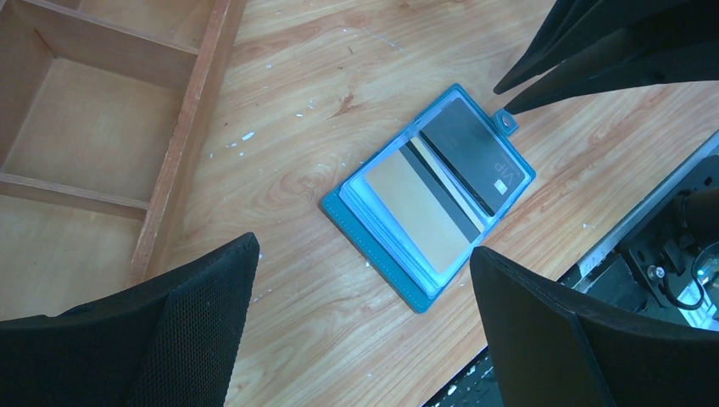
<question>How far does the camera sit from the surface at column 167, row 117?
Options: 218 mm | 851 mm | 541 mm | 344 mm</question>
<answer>218 mm</answer>
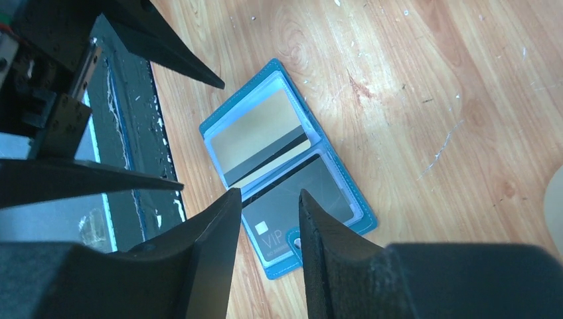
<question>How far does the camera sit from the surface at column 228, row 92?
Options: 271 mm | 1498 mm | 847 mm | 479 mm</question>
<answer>271 mm</answer>
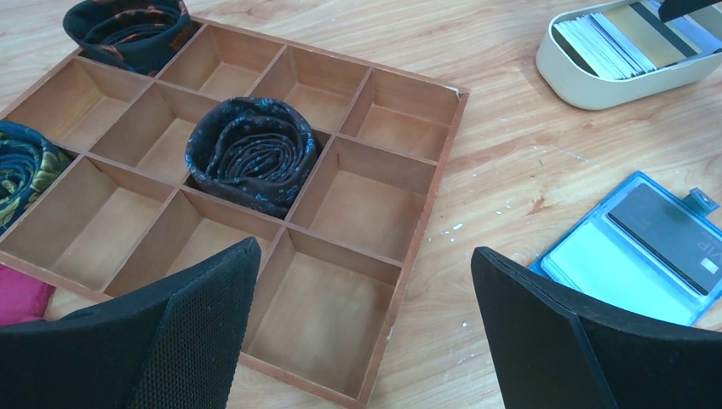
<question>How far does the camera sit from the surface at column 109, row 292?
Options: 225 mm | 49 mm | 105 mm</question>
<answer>225 mm</answer>
